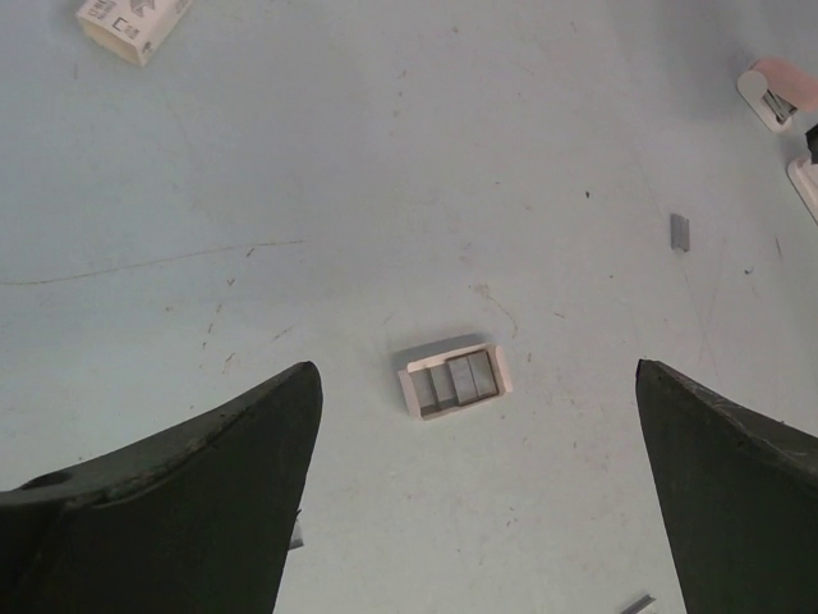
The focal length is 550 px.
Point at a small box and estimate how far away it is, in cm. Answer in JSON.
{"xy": [459, 377], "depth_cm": 32.5}
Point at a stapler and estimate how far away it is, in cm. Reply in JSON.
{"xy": [780, 90], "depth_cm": 47.1}
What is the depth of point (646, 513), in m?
0.36
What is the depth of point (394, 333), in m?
0.32
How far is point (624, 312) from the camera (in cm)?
38.9
